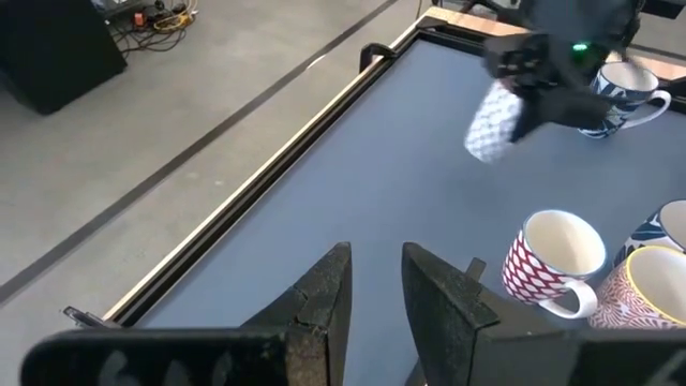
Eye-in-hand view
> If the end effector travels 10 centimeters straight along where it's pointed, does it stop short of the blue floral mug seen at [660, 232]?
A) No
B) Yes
B) Yes
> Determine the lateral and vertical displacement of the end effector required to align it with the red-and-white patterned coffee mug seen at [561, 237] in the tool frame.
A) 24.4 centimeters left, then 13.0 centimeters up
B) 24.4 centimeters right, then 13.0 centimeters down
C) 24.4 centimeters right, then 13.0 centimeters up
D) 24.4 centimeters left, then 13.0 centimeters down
B) 24.4 centimeters right, then 13.0 centimeters down
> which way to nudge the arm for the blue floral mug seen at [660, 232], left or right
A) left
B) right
B) right
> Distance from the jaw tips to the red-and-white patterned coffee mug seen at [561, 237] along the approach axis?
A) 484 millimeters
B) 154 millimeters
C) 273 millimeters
C) 273 millimeters
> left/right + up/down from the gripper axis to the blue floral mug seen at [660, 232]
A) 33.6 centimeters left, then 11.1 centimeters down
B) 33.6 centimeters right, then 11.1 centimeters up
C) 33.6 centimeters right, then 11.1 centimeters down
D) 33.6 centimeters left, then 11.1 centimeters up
C) 33.6 centimeters right, then 11.1 centimeters down
